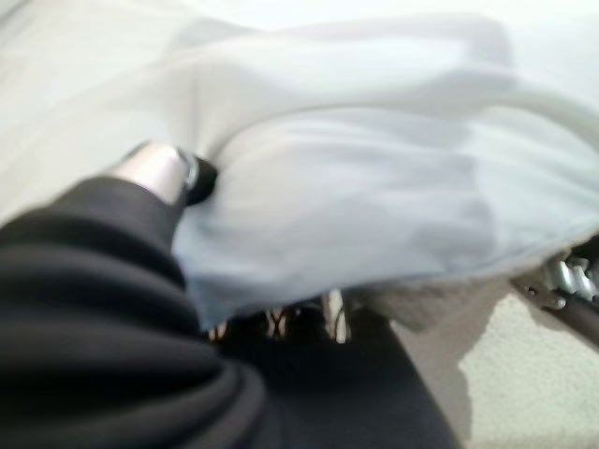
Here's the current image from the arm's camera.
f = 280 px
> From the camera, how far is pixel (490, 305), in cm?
26.3cm
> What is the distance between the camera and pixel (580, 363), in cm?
26.1cm
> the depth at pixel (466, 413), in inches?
10.2in
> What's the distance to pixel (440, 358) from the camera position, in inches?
10.2in
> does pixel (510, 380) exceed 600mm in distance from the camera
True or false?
false
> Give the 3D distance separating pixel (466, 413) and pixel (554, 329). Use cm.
11.7cm
